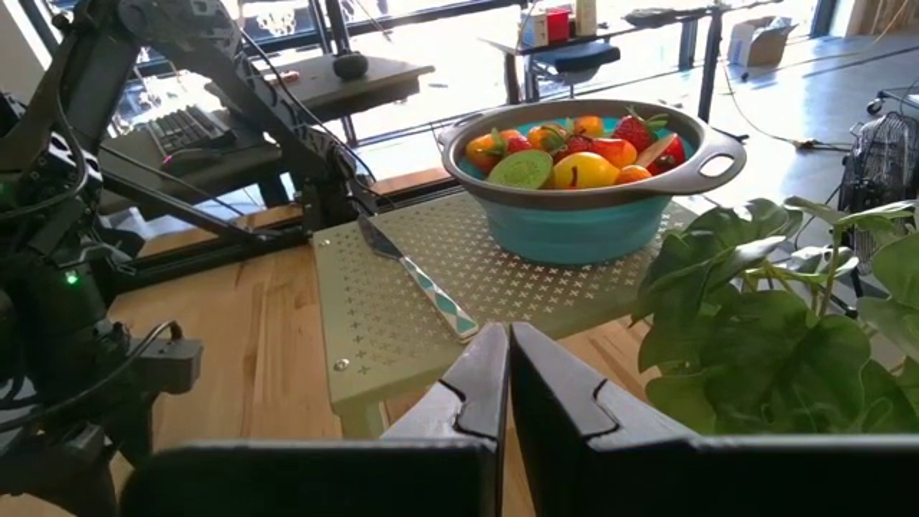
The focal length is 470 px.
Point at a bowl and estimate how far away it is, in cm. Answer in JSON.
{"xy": [560, 227], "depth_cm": 31.1}
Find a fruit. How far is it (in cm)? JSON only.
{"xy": [582, 171], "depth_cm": 33.4}
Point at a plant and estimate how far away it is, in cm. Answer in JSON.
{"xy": [770, 371], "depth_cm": 21.5}
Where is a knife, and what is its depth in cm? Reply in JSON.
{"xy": [461, 322], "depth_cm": 30.3}
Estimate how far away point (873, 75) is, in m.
3.536
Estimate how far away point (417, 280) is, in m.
0.355
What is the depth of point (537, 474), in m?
0.080
